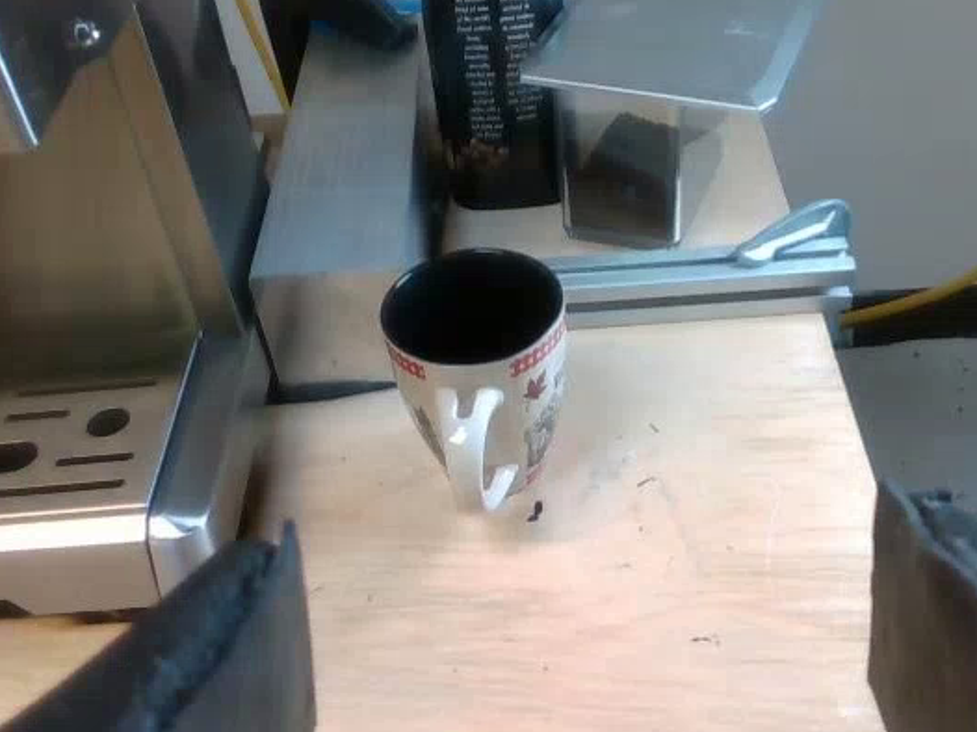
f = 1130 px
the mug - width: 75 millimeters
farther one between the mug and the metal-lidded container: the metal-lidded container
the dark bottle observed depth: 641 millimeters
